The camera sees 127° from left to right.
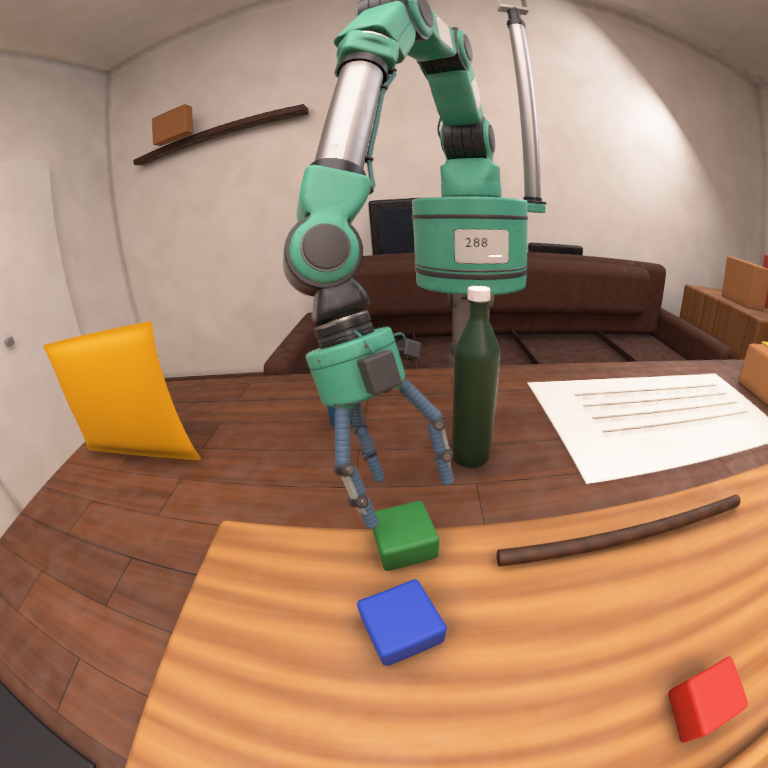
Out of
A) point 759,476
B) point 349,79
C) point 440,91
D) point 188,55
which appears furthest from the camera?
point 188,55

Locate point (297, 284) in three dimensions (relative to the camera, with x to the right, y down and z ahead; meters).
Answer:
(-0.092, -0.106, 0.352)

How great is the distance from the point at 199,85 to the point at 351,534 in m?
2.933

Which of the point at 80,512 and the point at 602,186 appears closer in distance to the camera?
the point at 80,512

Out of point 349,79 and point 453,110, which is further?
point 453,110

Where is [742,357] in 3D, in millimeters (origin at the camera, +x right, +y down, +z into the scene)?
(2100, -155, 1241)

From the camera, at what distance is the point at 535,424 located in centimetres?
66.3

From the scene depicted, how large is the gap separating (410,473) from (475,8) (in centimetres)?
283.9

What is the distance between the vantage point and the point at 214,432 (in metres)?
0.721

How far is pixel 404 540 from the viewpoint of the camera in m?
0.376

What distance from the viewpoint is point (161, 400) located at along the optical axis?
0.555 meters

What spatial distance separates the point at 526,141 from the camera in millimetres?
798

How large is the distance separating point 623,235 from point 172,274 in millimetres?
3485

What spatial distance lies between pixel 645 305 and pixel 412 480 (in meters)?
2.198

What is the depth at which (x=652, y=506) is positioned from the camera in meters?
0.398

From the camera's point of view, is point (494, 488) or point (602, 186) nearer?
point (494, 488)

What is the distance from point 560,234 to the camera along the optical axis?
204.6cm

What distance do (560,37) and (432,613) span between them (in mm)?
3075

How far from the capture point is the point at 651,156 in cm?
164.4

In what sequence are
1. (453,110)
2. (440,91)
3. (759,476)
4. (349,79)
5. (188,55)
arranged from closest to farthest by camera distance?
(349,79) < (759,476) < (440,91) < (453,110) < (188,55)

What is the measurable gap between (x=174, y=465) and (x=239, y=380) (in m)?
0.381

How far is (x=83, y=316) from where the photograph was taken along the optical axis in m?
1.856

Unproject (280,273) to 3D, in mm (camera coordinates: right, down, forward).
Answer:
(-733, -783, 2296)
